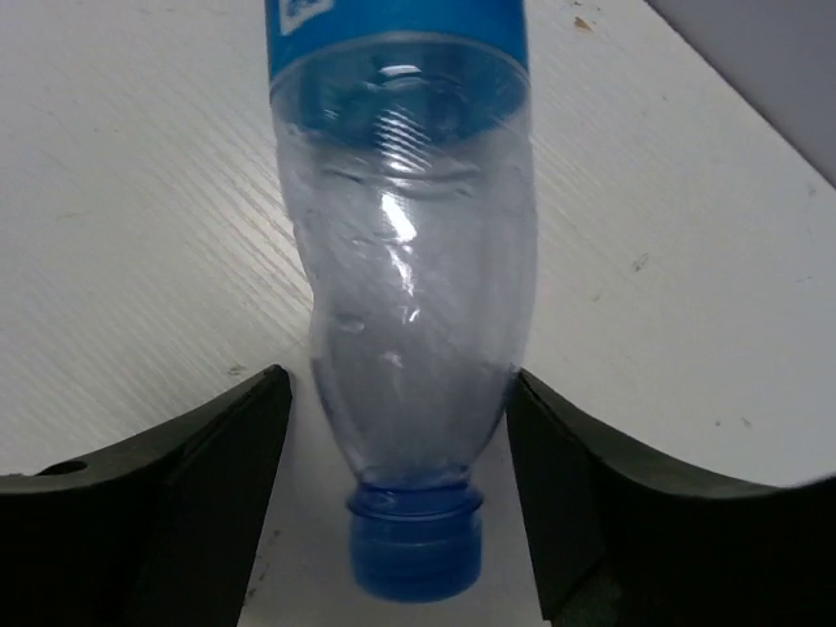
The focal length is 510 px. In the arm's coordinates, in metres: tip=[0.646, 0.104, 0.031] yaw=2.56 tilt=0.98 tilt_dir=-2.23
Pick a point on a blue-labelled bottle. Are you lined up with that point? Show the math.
Blue-labelled bottle: at (399, 97)
Where the gripper would land if it went straight down: (396, 378)
Error right in the image ~ -0.003 m
Error up in the image ~ 0.071 m
Image right, in the arm's axes = (cos(yaw), sin(yaw)) = (cos(2.56), sin(2.56)) = (-0.836, 0.549)
Image up, in the arm's axes = (-sin(yaw), cos(yaw)) = (-0.549, -0.836)
Move = error right * image right + error up * image up = -0.003 * (-0.836, 0.549) + 0.071 * (-0.549, -0.836) = (-0.036, -0.061) m
Goal = tip + move = (0.646, 0.104) + (-0.036, -0.061) = (0.610, 0.043) m
Distance to move = sqrt((-0.036)**2 + (-0.061)**2) = 0.071 m
Lined up (within 0.02 m)? 0.071 >= 0.02, so no
